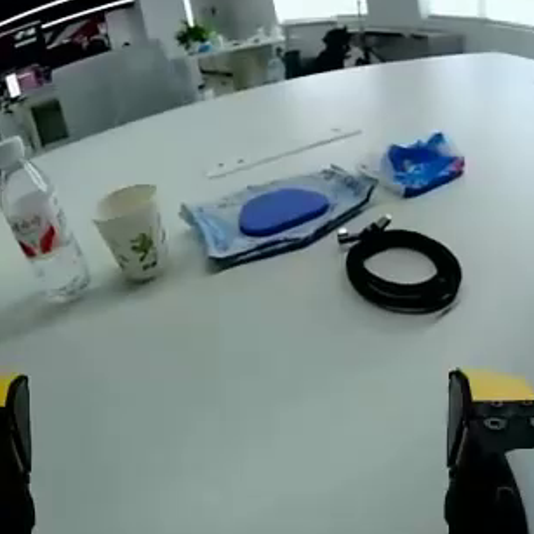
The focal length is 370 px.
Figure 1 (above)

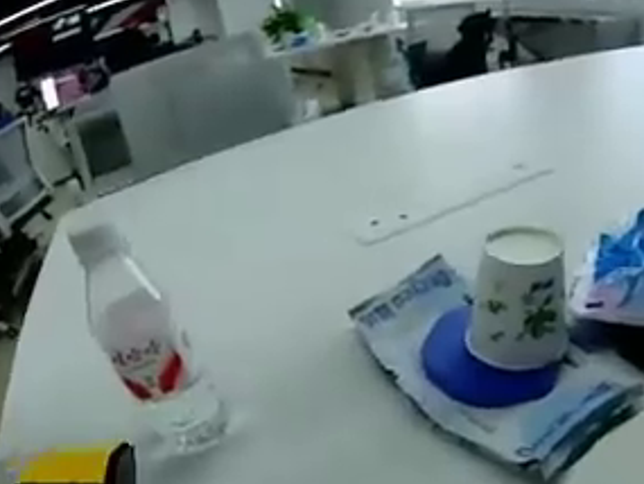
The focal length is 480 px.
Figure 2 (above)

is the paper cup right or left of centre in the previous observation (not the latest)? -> left
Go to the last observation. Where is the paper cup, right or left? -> right
